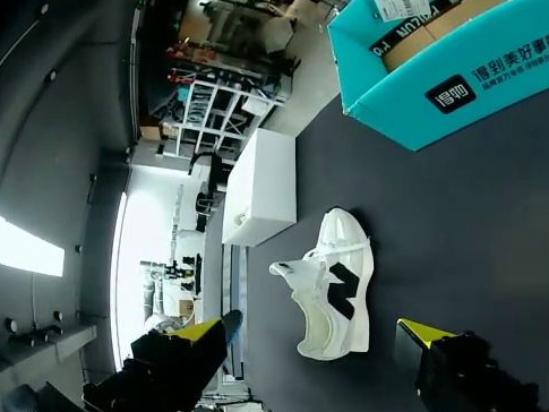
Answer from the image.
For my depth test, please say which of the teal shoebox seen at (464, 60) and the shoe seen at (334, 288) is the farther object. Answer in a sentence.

The shoe is deeper.

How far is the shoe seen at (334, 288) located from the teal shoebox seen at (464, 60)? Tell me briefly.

About 383 mm apart.

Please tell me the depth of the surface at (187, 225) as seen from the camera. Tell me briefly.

Estimated at 4588 mm.

